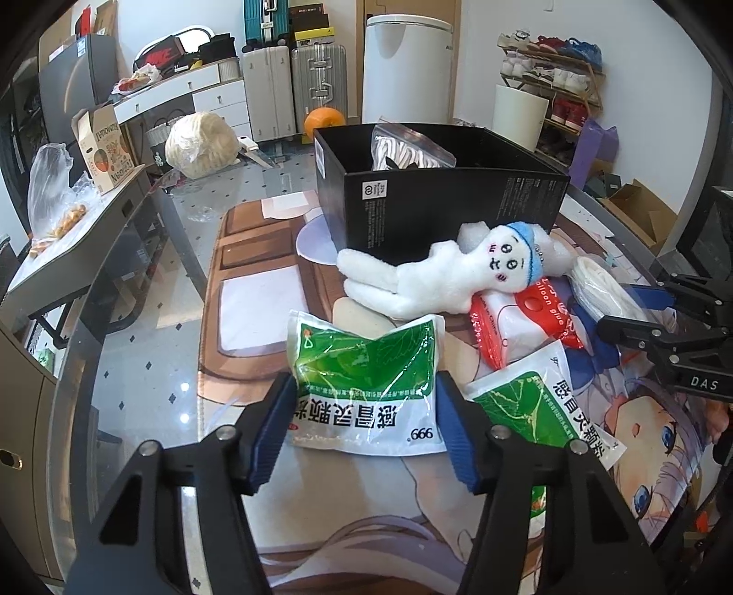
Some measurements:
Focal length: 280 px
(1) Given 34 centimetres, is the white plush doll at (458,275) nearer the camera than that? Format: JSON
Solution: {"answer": true}
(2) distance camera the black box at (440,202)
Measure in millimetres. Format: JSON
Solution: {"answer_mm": 148}
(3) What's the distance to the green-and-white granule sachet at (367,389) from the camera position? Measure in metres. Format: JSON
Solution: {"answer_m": 0.117}
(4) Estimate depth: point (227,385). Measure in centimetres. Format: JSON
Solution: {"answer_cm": 13.0}
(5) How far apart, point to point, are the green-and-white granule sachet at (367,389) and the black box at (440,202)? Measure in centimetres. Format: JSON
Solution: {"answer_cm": 10.8}
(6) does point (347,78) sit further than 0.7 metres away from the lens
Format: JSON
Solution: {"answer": true}
